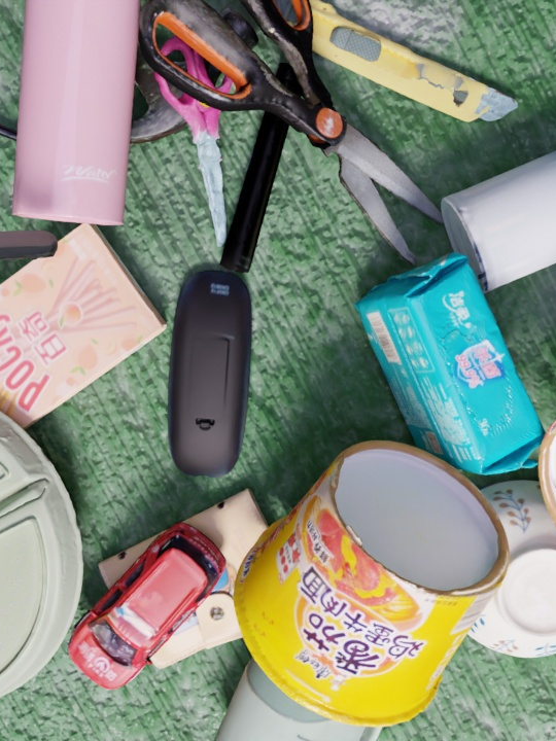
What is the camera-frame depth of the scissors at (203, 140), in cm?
57.8
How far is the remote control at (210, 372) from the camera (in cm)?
60.9
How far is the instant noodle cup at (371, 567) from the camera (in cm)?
54.2
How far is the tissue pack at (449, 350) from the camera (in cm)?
56.3
